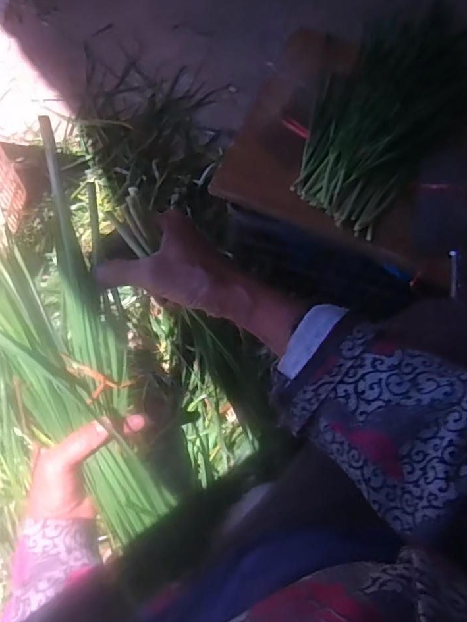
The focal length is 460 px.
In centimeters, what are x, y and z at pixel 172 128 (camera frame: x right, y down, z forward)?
(-14.6, -43.1, 111.9)

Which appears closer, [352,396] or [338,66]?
[352,396]

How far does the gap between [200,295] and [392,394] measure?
161mm

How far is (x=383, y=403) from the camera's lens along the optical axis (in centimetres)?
32.1

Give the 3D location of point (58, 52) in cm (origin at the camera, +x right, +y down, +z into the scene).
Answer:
(-44.7, -65.9, 121.0)

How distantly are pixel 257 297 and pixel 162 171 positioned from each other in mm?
753

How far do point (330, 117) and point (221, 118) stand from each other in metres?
0.473

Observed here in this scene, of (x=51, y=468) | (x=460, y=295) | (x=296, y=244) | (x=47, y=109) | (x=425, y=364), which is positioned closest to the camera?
(x=425, y=364)

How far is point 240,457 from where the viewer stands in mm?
606

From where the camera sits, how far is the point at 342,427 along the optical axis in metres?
0.344

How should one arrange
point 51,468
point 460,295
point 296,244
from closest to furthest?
point 51,468 → point 460,295 → point 296,244

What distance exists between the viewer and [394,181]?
69.2cm

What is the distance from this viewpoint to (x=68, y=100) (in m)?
1.159

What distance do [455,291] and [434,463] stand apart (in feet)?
1.271

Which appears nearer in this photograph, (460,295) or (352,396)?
(352,396)

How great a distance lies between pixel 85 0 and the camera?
1269mm

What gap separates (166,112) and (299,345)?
3.164ft

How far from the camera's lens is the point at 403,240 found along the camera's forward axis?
26.48 inches

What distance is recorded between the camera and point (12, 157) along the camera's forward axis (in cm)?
106.6

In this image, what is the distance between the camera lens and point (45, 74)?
3.878 feet

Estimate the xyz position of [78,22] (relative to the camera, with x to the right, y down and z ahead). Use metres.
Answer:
(-0.408, -0.752, 1.246)

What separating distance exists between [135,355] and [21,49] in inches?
39.01

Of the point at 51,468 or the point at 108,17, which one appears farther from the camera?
the point at 108,17
